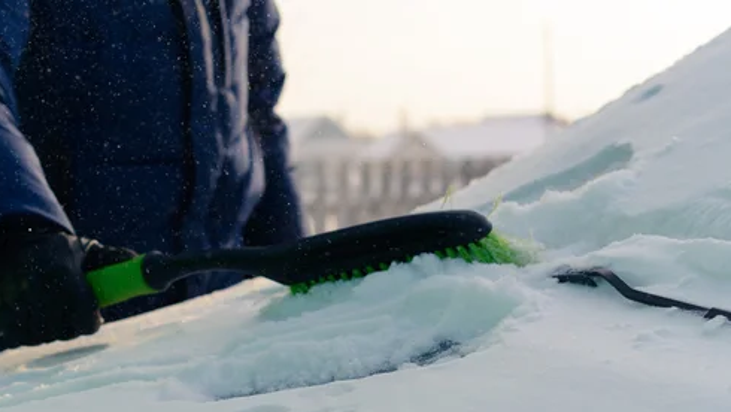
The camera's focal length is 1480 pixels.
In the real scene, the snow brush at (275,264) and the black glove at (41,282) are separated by 0.20 meters, point to point.
